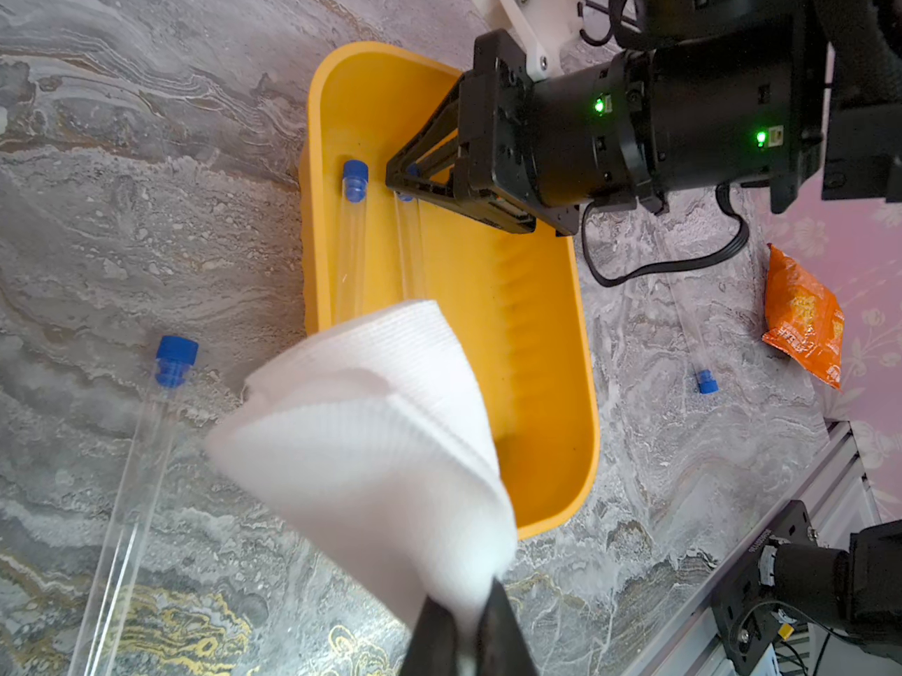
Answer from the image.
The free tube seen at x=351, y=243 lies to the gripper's left.
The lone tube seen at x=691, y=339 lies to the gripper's right.
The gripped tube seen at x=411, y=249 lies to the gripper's left.
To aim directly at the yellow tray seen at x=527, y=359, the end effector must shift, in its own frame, down.
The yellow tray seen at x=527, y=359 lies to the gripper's right.
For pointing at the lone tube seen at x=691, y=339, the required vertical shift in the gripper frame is down.
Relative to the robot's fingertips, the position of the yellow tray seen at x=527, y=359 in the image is higher.
